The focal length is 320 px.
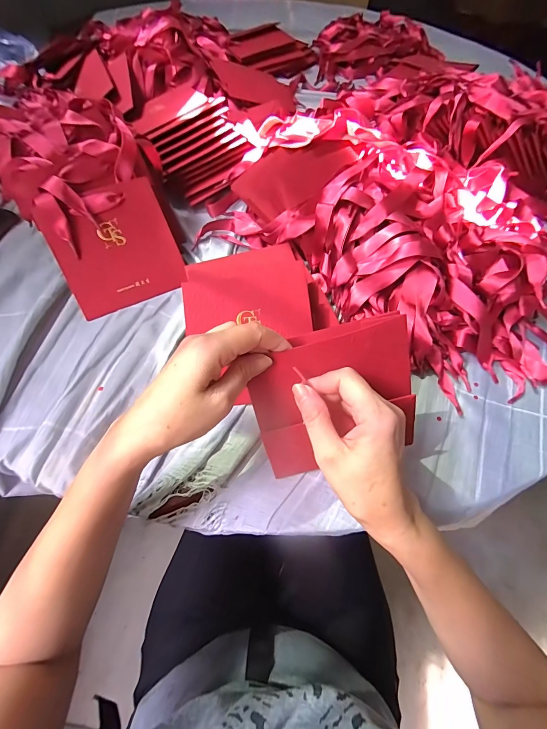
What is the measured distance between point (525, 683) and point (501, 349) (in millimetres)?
313

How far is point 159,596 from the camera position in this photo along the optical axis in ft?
1.648

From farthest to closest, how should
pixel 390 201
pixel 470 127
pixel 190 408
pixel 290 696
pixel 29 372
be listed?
pixel 470 127
pixel 390 201
pixel 29 372
pixel 290 696
pixel 190 408

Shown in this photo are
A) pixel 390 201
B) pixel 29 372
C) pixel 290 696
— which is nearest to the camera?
pixel 290 696

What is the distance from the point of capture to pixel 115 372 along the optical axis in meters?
0.371

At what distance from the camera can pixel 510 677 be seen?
25.0 centimetres

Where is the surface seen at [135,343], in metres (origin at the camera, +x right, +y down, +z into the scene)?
(-0.165, -0.025, 0.388)

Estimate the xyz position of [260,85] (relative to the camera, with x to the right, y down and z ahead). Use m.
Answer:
(-0.026, -0.566, 0.657)

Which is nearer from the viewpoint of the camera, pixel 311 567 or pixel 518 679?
pixel 518 679

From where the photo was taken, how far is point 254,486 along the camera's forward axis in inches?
12.67

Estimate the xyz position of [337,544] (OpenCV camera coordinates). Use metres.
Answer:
(0.102, 0.287, 0.517)

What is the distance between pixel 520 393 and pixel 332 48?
86.9 centimetres

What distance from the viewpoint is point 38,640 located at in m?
0.230

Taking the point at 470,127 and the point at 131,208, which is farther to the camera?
the point at 470,127

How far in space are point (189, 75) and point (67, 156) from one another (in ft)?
1.143

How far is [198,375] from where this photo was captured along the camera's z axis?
0.679 feet

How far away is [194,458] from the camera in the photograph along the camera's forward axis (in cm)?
32.3

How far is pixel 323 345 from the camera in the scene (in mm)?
255

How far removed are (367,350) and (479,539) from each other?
111.3 cm

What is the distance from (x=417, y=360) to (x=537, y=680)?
278 mm

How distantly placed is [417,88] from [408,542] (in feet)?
2.270

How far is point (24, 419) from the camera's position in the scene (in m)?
0.346

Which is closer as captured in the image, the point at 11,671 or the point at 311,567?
the point at 11,671
